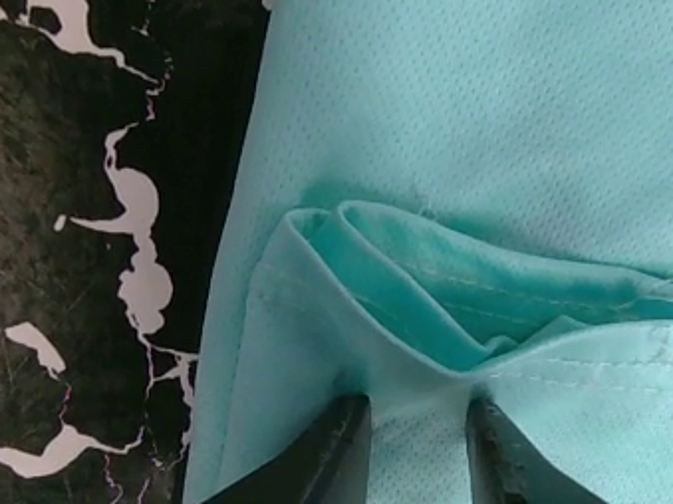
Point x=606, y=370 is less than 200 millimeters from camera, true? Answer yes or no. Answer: Yes.
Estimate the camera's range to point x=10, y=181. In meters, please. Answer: Roughly 0.125 meters from the viewpoint.
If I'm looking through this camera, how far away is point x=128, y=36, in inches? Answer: Roughly 4.8 inches.
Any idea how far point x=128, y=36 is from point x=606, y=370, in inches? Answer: The distance is about 4.0 inches.
